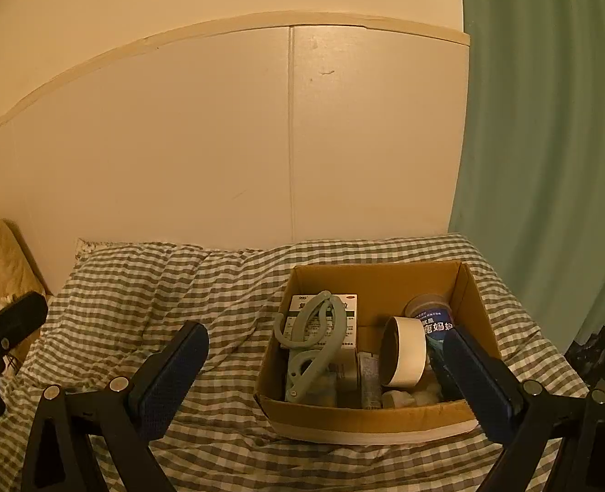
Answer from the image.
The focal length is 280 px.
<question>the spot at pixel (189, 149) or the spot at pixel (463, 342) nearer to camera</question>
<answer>It's the spot at pixel (463, 342).</answer>
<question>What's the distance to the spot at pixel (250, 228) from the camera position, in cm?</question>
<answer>Estimated at 54.1 cm.</answer>
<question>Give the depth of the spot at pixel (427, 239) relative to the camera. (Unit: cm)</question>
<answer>That's 49.6 cm.</answer>
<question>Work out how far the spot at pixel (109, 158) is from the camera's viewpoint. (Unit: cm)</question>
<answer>I'd estimate 46.4 cm.</answer>
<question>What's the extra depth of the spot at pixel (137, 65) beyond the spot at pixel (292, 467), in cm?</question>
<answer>by 16.8 cm</answer>
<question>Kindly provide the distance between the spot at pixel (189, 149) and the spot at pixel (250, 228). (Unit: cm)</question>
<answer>Roughly 19.1 cm.</answer>
